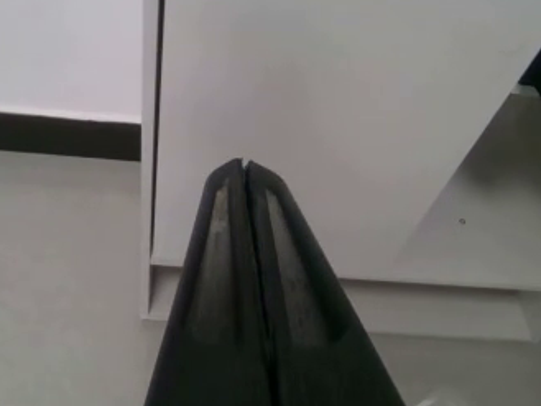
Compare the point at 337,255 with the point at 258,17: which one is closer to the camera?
point at 258,17

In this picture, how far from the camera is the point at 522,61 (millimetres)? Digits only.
311

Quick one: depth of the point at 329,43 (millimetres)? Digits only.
289

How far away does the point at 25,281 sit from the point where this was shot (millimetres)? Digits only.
526

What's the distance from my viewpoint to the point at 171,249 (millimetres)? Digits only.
422

